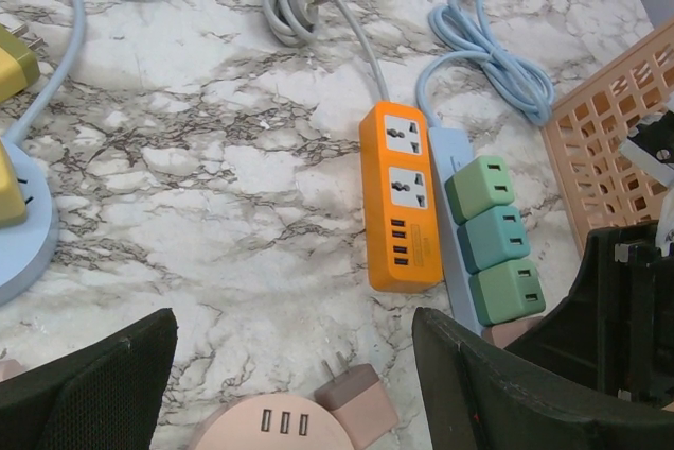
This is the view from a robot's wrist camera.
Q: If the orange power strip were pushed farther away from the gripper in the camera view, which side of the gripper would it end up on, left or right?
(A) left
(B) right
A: B
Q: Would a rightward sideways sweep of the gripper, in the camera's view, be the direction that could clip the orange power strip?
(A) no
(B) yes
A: B
